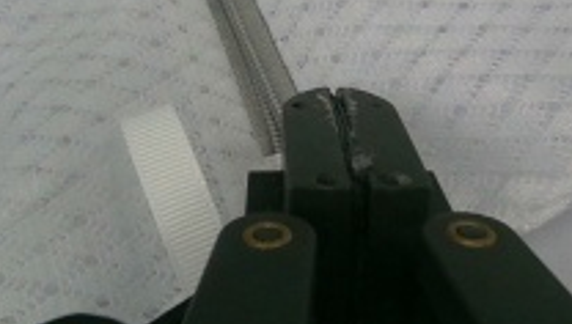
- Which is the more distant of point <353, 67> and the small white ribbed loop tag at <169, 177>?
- Point <353, 67>.
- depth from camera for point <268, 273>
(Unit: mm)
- About 64 mm.
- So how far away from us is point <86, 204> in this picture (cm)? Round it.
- About 10 cm.
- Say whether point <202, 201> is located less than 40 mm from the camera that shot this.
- No.
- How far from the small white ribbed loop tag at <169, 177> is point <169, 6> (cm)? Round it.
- About 4 cm.
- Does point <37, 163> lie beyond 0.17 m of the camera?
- No.
